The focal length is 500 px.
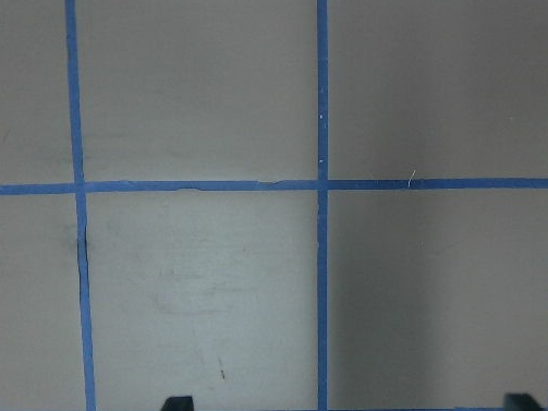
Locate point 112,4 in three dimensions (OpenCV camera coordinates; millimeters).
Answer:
(-154, -192, 500)

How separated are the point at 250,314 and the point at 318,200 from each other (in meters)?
0.136

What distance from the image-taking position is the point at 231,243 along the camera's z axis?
51.0cm

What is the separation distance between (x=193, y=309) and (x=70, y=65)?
0.876 ft

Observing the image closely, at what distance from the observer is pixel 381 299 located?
504 millimetres

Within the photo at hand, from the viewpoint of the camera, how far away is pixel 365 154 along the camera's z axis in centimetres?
49.5

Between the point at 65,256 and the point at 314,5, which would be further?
the point at 65,256

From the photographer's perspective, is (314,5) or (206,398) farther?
(206,398)

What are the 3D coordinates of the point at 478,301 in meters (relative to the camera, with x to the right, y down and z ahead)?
(0.208, 0.098, 0.498)

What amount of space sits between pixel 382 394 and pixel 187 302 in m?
0.223

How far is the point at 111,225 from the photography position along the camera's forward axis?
51.6 centimetres

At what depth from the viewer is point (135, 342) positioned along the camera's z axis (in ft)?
1.719

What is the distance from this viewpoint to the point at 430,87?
1.596ft

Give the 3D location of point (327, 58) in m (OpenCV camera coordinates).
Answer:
(0.052, -0.142, 0.491)

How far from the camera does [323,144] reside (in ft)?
1.632

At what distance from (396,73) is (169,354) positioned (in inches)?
14.30

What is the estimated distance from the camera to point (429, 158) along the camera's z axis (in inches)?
19.34

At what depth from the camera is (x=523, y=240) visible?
19.33 inches

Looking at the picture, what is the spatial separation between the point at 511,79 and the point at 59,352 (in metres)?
0.531

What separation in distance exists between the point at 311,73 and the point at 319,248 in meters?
0.172
